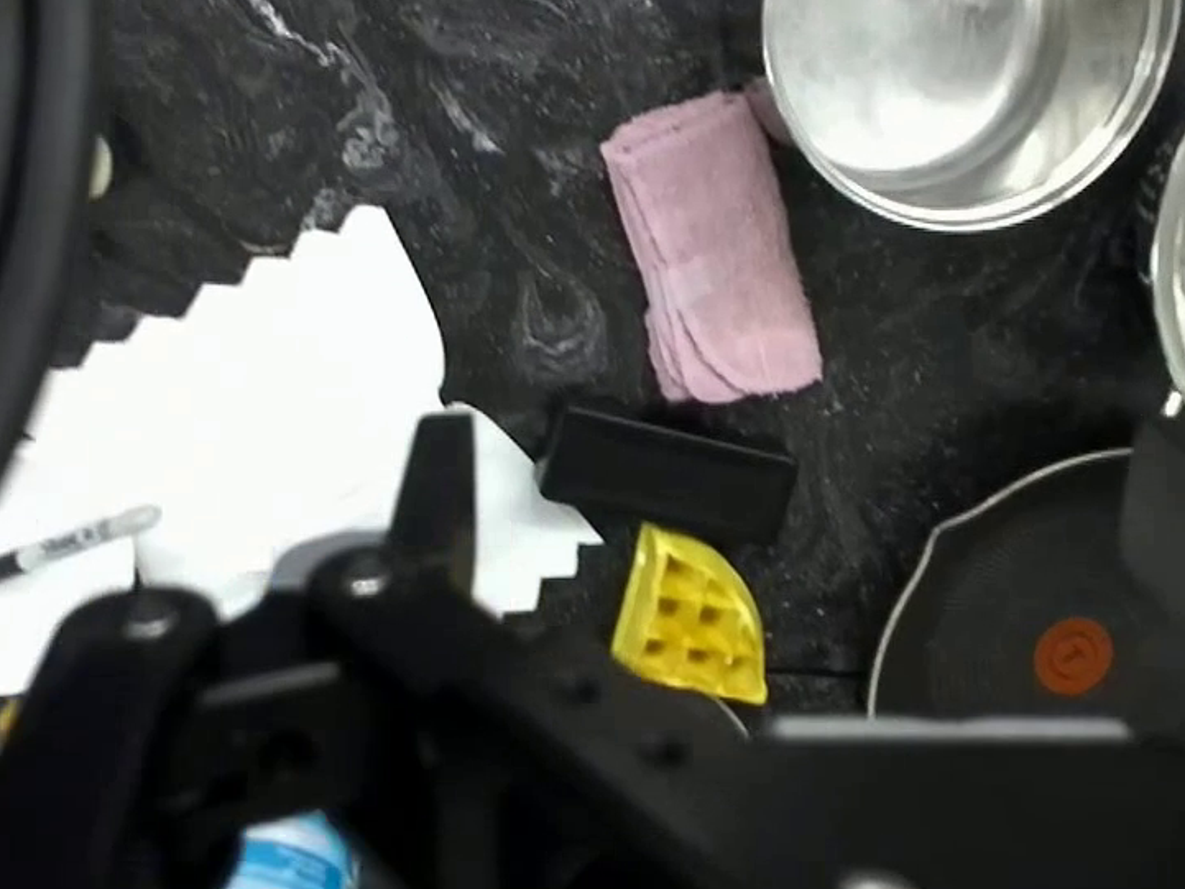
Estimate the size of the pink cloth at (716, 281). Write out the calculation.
Physical span ≈ 14.4 cm
Opposite edges: (670, 105), (746, 394)
Span in pixels = sqrt((746 - 670)^2 + (394 - 105)^2) = 299 px
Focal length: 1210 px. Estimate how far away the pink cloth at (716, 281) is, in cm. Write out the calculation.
Depth = focal length * physical span / span in pixels = 1210 * 14.4 / 299 = 58.3 cm
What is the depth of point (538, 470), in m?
0.609
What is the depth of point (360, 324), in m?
0.581
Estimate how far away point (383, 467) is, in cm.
59.8
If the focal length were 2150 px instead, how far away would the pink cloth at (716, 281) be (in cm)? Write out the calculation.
Depth = focal length * physical span / span in pixels = 2150 * 14.4 / 299 = 103.5 cm
